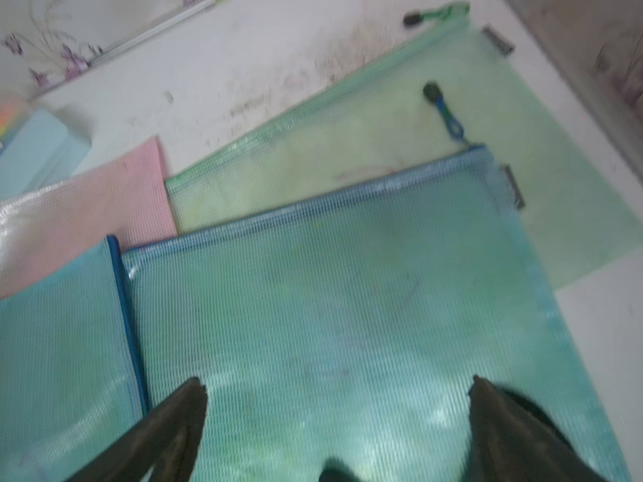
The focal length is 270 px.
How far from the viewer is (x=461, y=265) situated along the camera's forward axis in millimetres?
212

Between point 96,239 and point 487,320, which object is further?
point 96,239

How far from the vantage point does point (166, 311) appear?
0.808 feet

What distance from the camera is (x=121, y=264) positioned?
266 millimetres

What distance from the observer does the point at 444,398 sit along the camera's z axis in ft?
0.63

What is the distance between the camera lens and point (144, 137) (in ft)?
1.02

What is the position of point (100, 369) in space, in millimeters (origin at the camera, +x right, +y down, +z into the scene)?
(-195, 106, 243)

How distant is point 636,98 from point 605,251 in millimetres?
137

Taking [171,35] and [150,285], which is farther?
[171,35]

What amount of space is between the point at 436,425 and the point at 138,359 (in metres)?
0.25

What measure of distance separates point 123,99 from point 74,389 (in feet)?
0.98

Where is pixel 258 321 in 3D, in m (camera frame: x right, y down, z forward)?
(-0.053, 0.063, 0.228)

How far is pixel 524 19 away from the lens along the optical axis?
270 mm

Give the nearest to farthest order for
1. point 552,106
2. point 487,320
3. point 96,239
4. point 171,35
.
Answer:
point 487,320 → point 552,106 → point 96,239 → point 171,35

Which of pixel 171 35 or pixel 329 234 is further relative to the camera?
pixel 171 35

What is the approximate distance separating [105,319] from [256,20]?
349 millimetres

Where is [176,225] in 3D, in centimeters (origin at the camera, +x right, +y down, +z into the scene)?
(-14.3, -1.5, 26.9)

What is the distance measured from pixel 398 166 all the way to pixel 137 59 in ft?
1.19

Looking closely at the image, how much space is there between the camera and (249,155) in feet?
0.91

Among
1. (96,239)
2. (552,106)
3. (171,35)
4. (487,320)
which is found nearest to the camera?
(487,320)

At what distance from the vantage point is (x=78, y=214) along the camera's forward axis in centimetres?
29.5

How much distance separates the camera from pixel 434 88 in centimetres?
25.3

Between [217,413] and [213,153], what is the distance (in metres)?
0.23
